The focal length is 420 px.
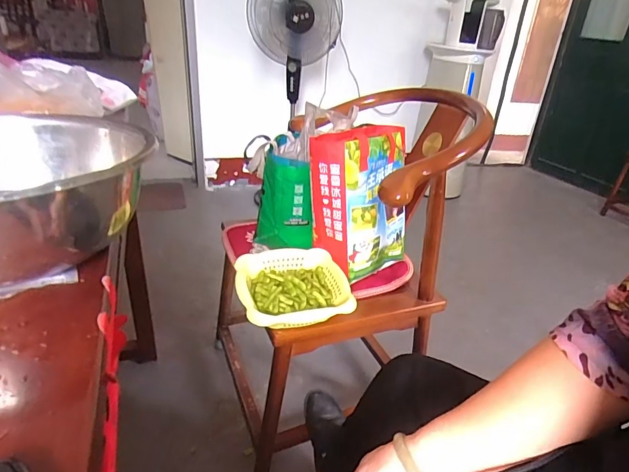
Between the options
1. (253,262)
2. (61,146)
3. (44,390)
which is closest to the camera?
(44,390)

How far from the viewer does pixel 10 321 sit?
1.086ft

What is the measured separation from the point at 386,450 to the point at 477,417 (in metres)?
0.090

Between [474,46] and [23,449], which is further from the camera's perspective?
[474,46]

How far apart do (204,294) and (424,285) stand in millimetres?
923

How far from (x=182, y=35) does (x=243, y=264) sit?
186.2 cm

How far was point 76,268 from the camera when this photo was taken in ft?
1.292

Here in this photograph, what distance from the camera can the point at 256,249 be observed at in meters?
1.068

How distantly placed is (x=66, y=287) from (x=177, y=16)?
2.296 metres

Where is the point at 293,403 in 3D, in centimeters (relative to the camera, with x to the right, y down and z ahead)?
(-5.3, 47.9, 119.9)

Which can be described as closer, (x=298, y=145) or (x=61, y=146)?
(x=61, y=146)

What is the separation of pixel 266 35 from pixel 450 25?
1018mm

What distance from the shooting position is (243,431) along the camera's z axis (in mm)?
1078

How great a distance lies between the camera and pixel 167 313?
142.4cm

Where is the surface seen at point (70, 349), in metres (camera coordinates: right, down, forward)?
(-0.165, 0.078, 0.307)

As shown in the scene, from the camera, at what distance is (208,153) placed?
2.659 m

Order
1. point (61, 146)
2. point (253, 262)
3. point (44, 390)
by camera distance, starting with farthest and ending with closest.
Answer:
point (253, 262), point (61, 146), point (44, 390)

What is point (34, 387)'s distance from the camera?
276 millimetres

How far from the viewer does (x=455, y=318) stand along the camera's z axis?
4.757ft

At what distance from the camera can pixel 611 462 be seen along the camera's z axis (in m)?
0.307

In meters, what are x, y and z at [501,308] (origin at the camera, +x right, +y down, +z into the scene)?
(0.729, 0.282, 1.535)

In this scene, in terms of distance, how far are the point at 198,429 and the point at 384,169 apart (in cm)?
78.6

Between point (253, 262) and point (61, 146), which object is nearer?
point (61, 146)
